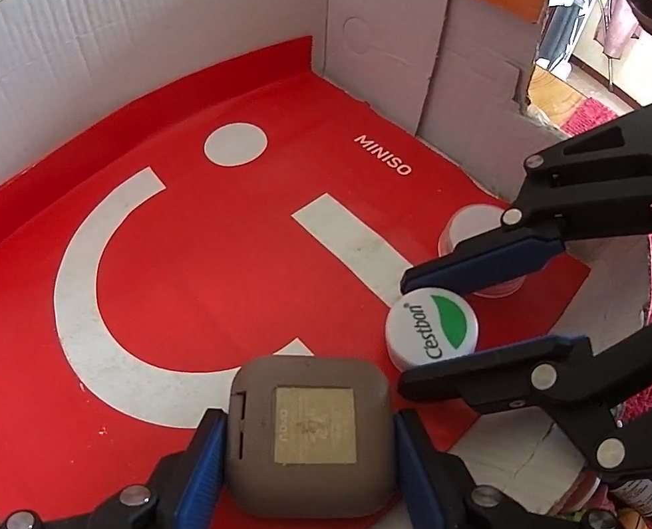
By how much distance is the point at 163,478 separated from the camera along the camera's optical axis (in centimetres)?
7.8

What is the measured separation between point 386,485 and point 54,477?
0.357ft

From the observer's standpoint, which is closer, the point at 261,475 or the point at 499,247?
the point at 261,475

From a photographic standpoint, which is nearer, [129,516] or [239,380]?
[129,516]

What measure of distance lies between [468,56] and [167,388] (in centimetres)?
18.6

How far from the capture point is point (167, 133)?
0.633 ft

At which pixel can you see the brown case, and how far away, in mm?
(309, 434), 99 mm

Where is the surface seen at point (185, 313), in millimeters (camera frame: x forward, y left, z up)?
(142, 51, -17)

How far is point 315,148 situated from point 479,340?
0.118 metres

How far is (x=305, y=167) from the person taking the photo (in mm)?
188

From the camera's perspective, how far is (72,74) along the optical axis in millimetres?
141

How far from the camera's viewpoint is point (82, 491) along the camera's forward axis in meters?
0.100

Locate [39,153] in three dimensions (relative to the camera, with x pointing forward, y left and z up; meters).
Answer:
(0.150, 0.130, 0.056)

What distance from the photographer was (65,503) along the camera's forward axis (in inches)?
3.78

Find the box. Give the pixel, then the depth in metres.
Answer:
(45, 28), 0.119 metres

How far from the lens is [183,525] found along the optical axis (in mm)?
65

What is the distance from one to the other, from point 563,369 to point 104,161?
205 mm

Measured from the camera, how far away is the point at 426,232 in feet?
0.554

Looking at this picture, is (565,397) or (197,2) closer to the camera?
(565,397)
